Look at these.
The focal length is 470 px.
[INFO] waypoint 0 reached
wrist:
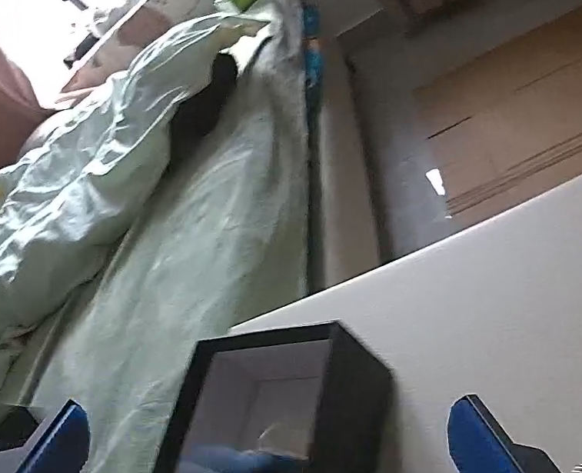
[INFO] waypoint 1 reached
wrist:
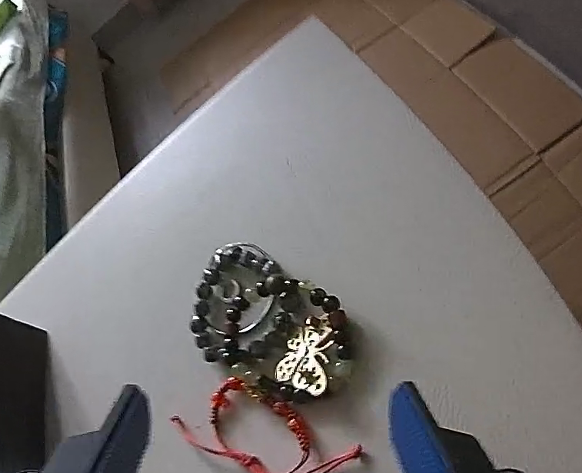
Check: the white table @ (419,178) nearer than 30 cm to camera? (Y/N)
Y
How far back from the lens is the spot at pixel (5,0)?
About 101.9 cm
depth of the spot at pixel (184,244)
About 28.9 cm
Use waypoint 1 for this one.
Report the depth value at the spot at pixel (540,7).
About 59.6 cm
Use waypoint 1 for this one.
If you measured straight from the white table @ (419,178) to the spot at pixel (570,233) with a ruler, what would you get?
About 48.7 cm
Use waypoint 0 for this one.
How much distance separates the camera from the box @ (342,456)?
About 19.7 cm
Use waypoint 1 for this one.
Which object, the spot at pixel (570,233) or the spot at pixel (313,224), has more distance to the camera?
The spot at pixel (570,233)
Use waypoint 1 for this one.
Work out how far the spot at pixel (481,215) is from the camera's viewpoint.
About 19.4 cm
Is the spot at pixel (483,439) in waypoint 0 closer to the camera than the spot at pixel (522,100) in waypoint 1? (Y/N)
Y
